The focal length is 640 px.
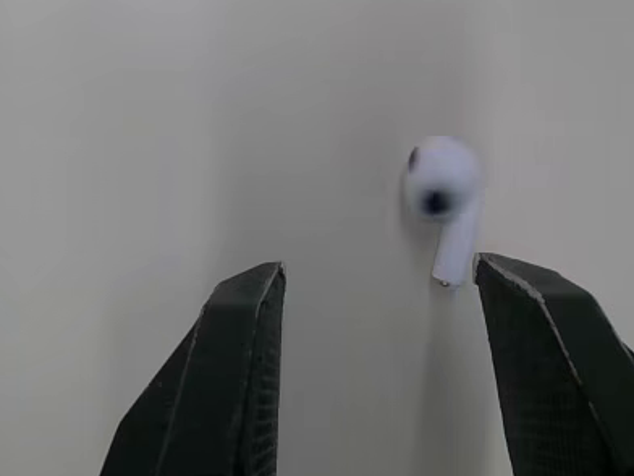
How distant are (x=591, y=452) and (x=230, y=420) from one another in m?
0.04

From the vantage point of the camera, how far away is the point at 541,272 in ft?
0.28

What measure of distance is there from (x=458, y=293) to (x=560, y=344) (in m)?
0.05

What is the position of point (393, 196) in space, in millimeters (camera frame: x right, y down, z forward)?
(14, -8, 115)

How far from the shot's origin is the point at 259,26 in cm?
11.5

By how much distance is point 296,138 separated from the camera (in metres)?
0.12

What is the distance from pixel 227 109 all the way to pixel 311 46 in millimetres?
19

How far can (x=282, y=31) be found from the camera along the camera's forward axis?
11.5cm

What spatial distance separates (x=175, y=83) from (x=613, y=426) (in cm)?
9.1

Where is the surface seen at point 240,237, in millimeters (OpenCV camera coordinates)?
(-14, 0, 117)

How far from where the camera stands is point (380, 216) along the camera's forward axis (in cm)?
11.6

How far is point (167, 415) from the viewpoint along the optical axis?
6.6cm

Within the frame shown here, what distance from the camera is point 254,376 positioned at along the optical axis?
0.235 feet

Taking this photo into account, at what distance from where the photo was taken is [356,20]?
0.11 meters

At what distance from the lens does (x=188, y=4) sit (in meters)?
0.11

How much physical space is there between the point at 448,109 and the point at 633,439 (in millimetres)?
70

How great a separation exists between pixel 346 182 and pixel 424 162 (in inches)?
0.57

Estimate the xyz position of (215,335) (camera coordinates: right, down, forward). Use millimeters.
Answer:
(-12, 11, 74)
